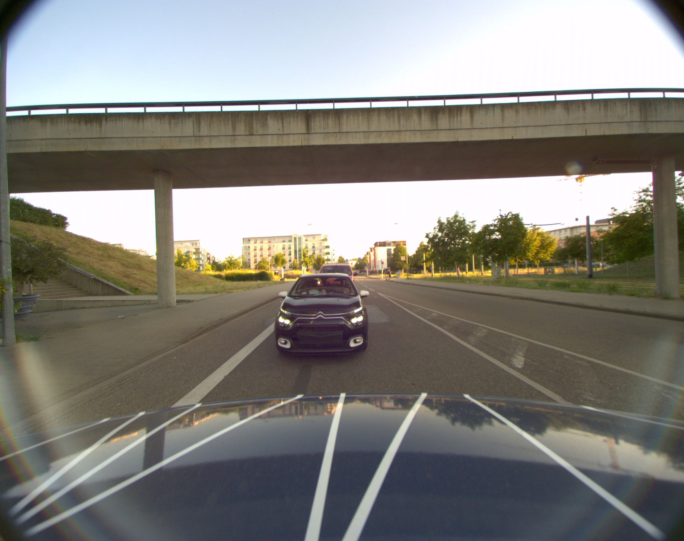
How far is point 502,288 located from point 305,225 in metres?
27.6

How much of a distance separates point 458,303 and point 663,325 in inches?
228

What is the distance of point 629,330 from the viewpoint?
6167 millimetres

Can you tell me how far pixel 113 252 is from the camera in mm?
21495

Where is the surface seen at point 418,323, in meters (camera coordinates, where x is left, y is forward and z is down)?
(-2.27, 7.25, 1.51)

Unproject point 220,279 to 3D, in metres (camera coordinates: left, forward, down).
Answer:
(16.22, 31.62, 0.76)

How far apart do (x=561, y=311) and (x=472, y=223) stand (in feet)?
68.2

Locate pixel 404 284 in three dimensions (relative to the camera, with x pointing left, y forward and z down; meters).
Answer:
(-6.50, 25.39, 1.25)

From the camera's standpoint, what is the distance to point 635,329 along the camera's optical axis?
6.19 meters

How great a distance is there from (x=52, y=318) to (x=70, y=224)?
18245 millimetres

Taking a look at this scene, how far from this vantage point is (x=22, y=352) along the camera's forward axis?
490cm

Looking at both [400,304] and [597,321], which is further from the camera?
[400,304]

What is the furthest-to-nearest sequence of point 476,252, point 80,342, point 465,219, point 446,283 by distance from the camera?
point 465,219, point 446,283, point 476,252, point 80,342

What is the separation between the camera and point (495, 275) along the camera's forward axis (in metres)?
25.3

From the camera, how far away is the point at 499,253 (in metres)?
20.3

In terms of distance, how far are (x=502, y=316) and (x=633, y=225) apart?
25355 millimetres

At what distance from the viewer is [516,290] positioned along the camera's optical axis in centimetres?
1553

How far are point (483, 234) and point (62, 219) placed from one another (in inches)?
1395

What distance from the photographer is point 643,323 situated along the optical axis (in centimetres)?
697

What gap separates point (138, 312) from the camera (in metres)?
9.58

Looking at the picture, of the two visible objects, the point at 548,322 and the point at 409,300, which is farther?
the point at 409,300

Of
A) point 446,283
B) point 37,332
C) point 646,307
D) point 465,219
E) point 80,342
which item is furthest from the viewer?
point 465,219

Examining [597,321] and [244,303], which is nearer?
[597,321]
